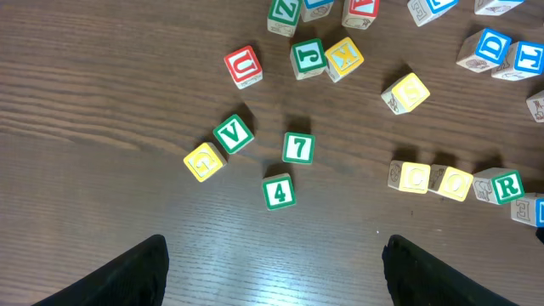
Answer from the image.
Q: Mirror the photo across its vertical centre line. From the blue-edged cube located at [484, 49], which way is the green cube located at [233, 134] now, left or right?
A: Right.
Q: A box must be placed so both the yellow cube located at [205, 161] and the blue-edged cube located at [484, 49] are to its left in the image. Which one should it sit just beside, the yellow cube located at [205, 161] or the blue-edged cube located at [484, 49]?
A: The blue-edged cube.
